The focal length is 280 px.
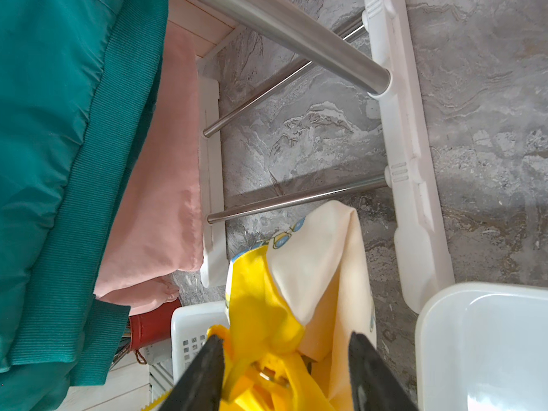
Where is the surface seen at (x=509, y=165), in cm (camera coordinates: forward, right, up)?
(21.7, 19.6, 3.1)

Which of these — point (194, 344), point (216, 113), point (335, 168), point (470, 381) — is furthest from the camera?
point (216, 113)

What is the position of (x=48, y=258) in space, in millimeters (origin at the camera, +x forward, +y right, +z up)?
(230, -177, -39)

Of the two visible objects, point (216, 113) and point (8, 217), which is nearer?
point (8, 217)

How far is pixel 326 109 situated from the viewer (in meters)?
0.359

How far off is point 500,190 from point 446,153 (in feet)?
0.174

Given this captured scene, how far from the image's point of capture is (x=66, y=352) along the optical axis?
229 mm

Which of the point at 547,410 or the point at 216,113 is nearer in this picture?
the point at 547,410

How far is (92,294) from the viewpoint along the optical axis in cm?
24.4

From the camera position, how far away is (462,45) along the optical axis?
240 mm

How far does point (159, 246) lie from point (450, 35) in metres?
0.428

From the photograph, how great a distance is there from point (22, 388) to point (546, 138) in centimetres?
45.2

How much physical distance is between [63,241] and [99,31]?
0.160m

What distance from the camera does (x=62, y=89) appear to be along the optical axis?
241 mm

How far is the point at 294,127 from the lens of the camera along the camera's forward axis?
1.330ft

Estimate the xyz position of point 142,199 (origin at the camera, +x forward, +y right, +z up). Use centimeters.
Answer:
(40.1, -18.5, 0.9)

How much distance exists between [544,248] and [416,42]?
0.209 m

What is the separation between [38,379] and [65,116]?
0.207 metres

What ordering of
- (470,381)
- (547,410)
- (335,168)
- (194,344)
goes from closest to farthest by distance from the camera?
(547,410), (470,381), (335,168), (194,344)

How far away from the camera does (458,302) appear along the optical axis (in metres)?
0.206

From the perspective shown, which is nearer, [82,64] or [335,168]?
[82,64]

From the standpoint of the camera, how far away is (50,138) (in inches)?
9.49

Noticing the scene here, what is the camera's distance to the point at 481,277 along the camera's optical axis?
9.22 inches
